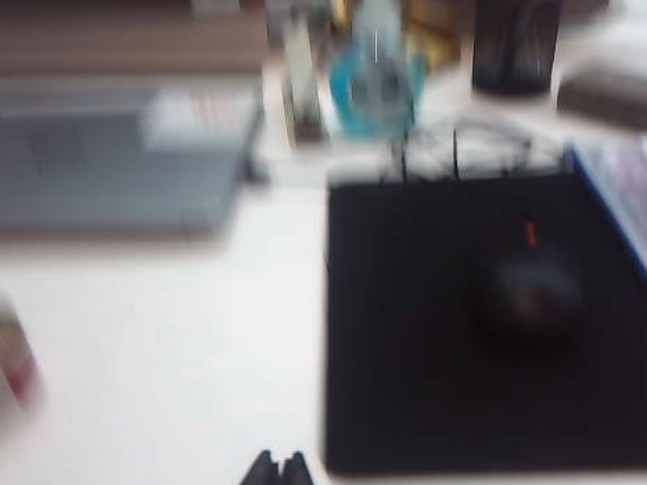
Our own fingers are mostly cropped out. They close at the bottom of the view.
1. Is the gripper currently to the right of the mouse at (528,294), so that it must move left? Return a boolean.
False
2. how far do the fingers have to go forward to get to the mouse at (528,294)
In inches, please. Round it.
I'd say 8 in.
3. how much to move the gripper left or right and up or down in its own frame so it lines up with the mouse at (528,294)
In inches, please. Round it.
Move 4 in right and 5 in down.
